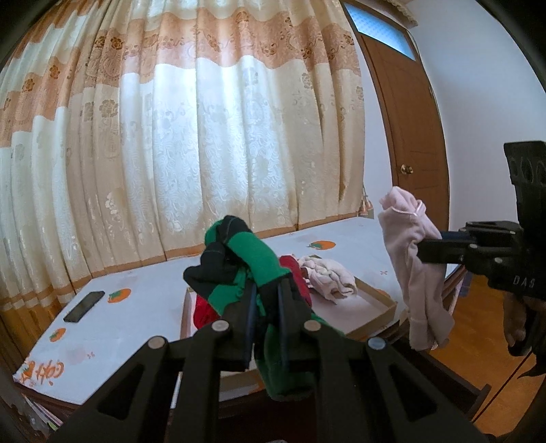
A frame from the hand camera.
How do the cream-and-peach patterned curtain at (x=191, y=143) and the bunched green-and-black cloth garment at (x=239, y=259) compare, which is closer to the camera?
The bunched green-and-black cloth garment.
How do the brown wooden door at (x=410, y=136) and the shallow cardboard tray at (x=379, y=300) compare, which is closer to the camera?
The shallow cardboard tray.
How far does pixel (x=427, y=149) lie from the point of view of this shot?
Somewhere near 103.5 centimetres.
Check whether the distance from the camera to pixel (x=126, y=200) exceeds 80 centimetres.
no
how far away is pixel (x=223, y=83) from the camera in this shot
That's 58.5 centimetres.
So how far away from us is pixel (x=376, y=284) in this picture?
Looks like 35.5 centimetres.
